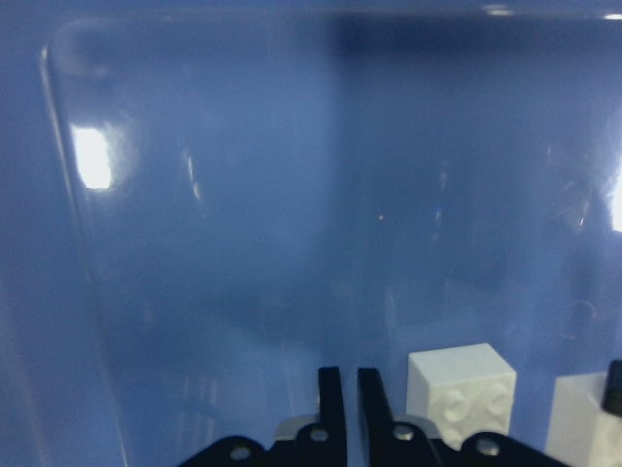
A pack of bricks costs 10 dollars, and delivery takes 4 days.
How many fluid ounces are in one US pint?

16 US fluid ounces

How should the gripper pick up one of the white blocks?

Grip it by two opposite flat sides.

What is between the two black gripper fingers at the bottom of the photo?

There doesn't appear to be anything held between the fingers.

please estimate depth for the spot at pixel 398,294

16cm

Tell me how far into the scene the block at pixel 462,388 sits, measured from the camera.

15cm

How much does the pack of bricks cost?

10 dollars

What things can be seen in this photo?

A shiny blue surface like the inside of a bin, white studded blocks, black gripper fingers, and a dark object at the right edge.

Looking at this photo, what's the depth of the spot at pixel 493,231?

16cm

